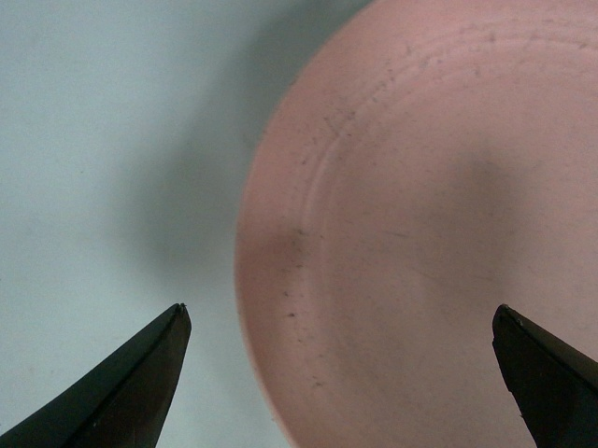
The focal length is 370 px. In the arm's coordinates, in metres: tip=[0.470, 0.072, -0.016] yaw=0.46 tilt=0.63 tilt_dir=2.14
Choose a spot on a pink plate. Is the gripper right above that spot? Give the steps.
Pink plate: pixel (420, 234)
Where the gripper would land: (328, 294)
Error right in the image ≈ 0.038 m
Error up in the image ≈ 0.026 m
Image right, in the arm's axes = (cos(yaw), sin(yaw)) = (cos(0.46), sin(0.46)) = (0.896, 0.444)
Image up, in the arm's axes = (-sin(yaw), cos(yaw)) = (-0.444, 0.896)
Move = error right · image right + error up · image up = 0.038 · (0.896, 0.444) + 0.026 · (-0.444, 0.896) = (0.023, 0.040) m
Target = tip + move = (0.470, 0.072) + (0.023, 0.040) = (0.493, 0.112) m
Length of the move = √(0.023² + 0.040²) = 0.046 m
Lined up (within 0.02 m)? 0.046 ≥ 0.02, so no
